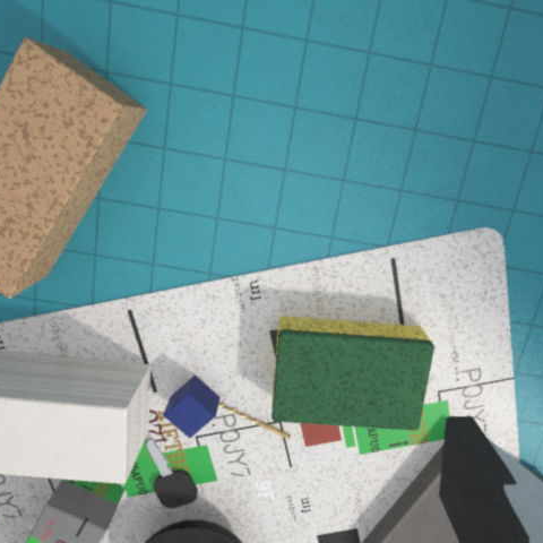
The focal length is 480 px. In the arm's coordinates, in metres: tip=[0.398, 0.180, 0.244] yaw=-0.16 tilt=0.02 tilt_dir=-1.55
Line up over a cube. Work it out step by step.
Cube: at (191, 406)
Spot straight below the gripper: (259, 245)
Offset right in the picture ≈ -0.041 m
Offset up in the picture ≈ -0.095 m
Picture right, in the arm's axes = (cos(yaw), sin(yaw)) = (cos(-0.16), sin(-0.16)) = (0.987, -0.159)
Picture up, in the arm's axes = (-sin(yaw), cos(yaw)) = (0.159, 0.987)
Move = offset right · picture right + offset up · picture up = -0.041 · (0.987, -0.159) + (-0.095) · (0.159, 0.987) = (-0.056, -0.087) m
Goal = tip + move = (0.398, 0.180) + (-0.056, -0.087) = (0.342, 0.093) m
Distance to move = √((-0.056)² + (-0.087)²) = 0.103 m
Lined up to begin with (within 0.02 m)? 0.103 ≥ 0.02, so no
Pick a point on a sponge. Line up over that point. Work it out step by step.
Sponge: at (351, 373)
Spot straight below the gripper: (259, 245)
Offset right in the picture ≈ 0.055 m
Offset up in the picture ≈ -0.071 m
Picture right, in the arm's axes = (cos(yaw), sin(yaw)) = (cos(-0.16), sin(-0.16)) = (0.987, -0.159)
Picture up, in the arm's axes = (-sin(yaw), cos(yaw)) = (0.159, 0.987)
Move = offset right · picture right + offset up · picture up = 0.055 · (0.987, -0.159) + (-0.071) · (0.159, 0.987) = (0.043, -0.079) m
Goal = tip + move = (0.398, 0.180) + (0.043, -0.079) = (0.441, 0.101) m
Distance to move = √(0.043² + (-0.079)²) = 0.090 m
Lined up to begin with (within 0.02 m)? 0.090 ≥ 0.02, so no
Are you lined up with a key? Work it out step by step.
Key: at (171, 481)
Spot straight below the gripper: (259, 245)
Offset right in the picture ≈ -0.064 m
Offset up in the picture ≈ -0.166 m
Picture right, in the arm's axes = (cos(yaw), sin(yaw)) = (cos(-0.16), sin(-0.16)) = (0.987, -0.159)
Picture up, in the arm's axes = (-sin(yaw), cos(yaw)) = (0.159, 0.987)
Move = offset right · picture right + offset up · picture up = -0.064 · (0.987, -0.159) + (-0.166) · (0.159, 0.987) = (-0.090, -0.154) m
Goal = tip + move = (0.398, 0.180) + (-0.090, -0.154) = (0.308, 0.026) m
Distance to move = √((-0.090)² + (-0.154)²) = 0.178 m
Lined up (within 0.02 m)? 0.178 ≥ 0.02, so no
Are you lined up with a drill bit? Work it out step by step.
Drill bit: at (257, 421)
Spot straight below the gripper: (259, 245)
Offset right in the picture ≈ -0.003 m
Offset up in the picture ≈ -0.120 m
Picture right, in the arm's axes = (cos(yaw), sin(yaw)) = (cos(-0.16), sin(-0.16)) = (0.987, -0.159)
Picture up, in the arm's axes = (-sin(yaw), cos(yaw)) = (0.159, 0.987)
Move = offset right · picture right + offset up · picture up = -0.003 · (0.987, -0.159) + (-0.120) · (0.159, 0.987) = (-0.022, -0.118) m
Goal = tip + move = (0.398, 0.180) + (-0.022, -0.118) = (0.376, 0.062) m
Distance to move = √((-0.022)² + (-0.118)²) = 0.120 m
Lined up (within 0.02 m)? 0.120 ≥ 0.02, so no
